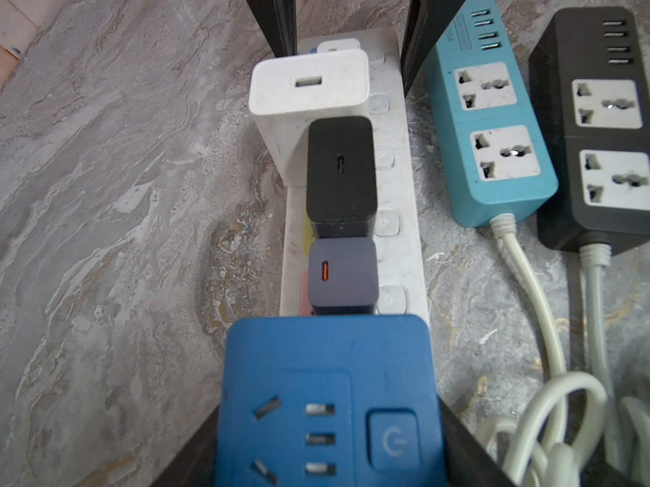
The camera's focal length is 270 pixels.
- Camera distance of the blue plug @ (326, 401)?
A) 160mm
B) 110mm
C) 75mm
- C) 75mm
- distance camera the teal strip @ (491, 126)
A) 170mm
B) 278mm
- A) 170mm
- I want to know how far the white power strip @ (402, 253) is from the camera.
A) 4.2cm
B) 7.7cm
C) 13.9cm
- C) 13.9cm
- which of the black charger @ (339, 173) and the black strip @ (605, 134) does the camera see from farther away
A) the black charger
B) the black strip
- B) the black strip
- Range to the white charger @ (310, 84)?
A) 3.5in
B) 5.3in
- B) 5.3in
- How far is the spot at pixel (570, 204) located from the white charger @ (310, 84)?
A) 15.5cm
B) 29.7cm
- A) 15.5cm
